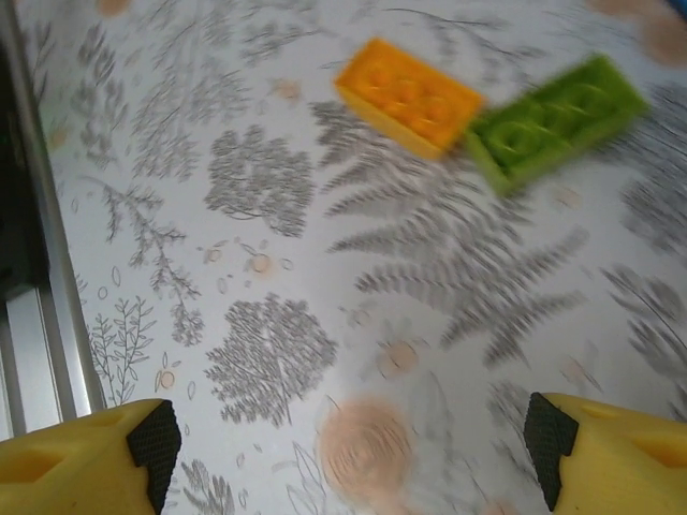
the green brick near 558,116 side relative to gripper (left/right): Right.
the orange brick near 408,97 horizontal side vs hand: Right.
